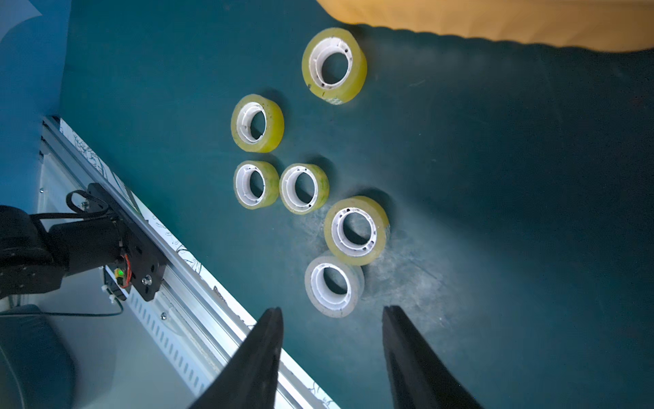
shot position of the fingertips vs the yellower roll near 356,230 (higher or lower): lower
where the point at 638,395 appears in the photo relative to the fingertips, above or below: below
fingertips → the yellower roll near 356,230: 4 in
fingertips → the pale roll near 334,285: 4 in
